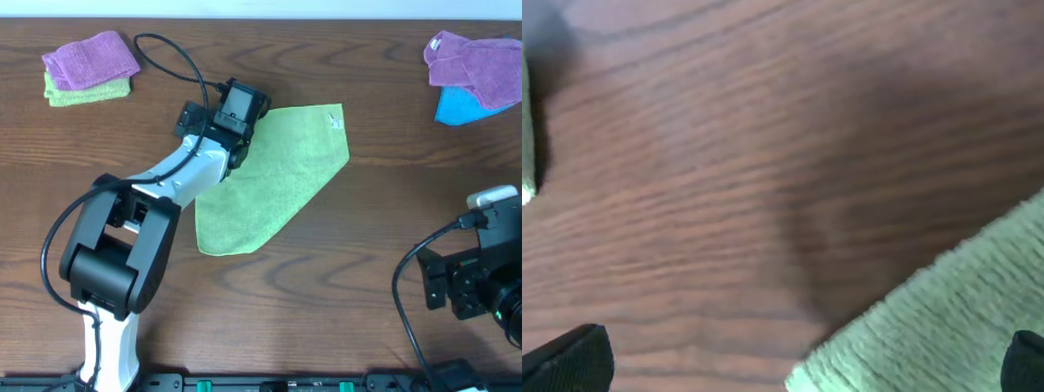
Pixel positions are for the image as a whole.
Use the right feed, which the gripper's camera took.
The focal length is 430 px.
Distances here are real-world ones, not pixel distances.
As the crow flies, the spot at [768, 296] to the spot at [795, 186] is 4.0 cm.
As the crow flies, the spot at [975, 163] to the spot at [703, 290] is 10.9 cm.
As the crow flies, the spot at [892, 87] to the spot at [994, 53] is 3.2 cm.
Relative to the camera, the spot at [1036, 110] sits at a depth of 11.7 cm.
